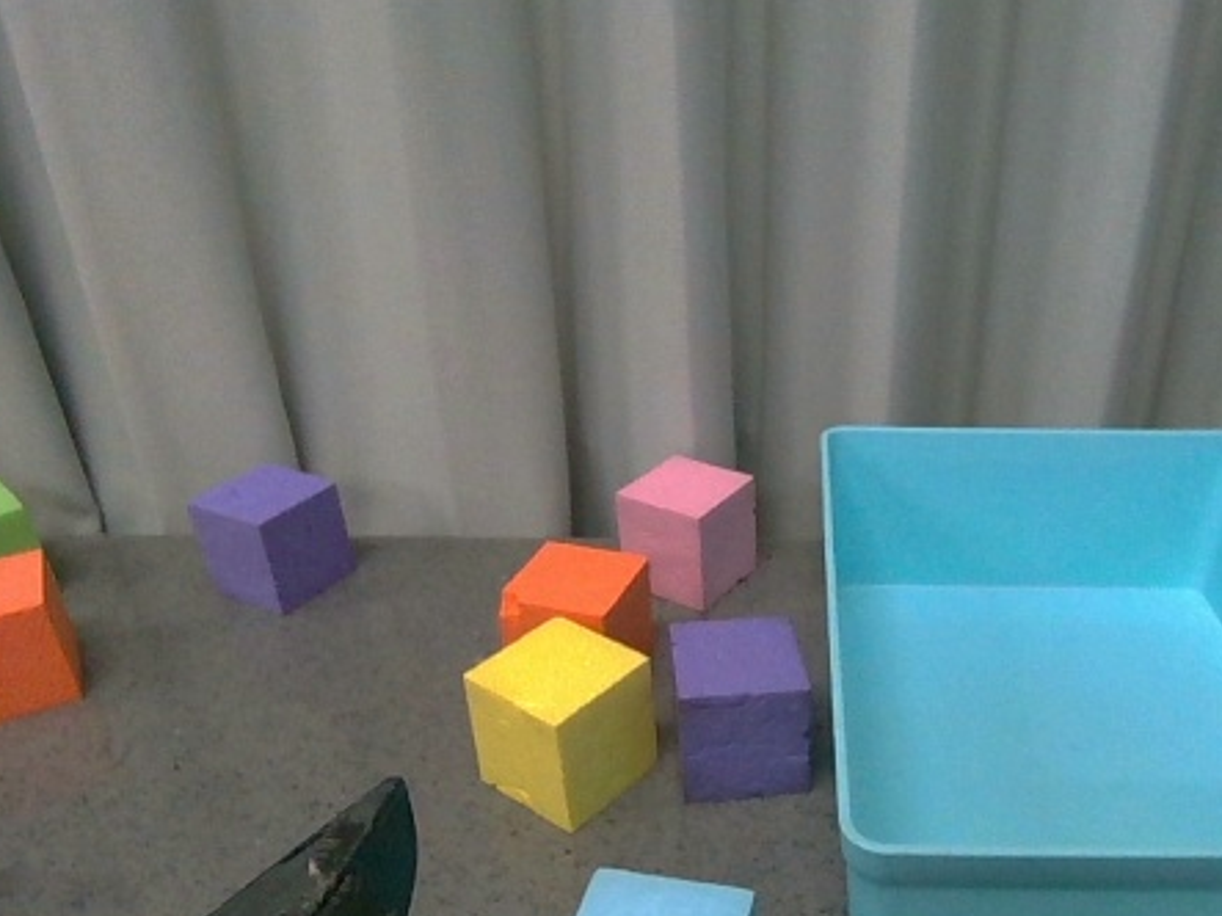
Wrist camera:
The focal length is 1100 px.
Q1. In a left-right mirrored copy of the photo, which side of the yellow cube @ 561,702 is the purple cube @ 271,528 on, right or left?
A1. right

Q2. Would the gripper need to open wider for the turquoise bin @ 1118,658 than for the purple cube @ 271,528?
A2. yes

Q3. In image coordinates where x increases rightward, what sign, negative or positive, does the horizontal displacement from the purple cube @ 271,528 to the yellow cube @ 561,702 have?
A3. positive

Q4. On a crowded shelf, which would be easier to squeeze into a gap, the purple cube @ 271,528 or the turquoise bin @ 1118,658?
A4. the purple cube

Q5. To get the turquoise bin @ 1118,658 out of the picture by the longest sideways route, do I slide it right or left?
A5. left

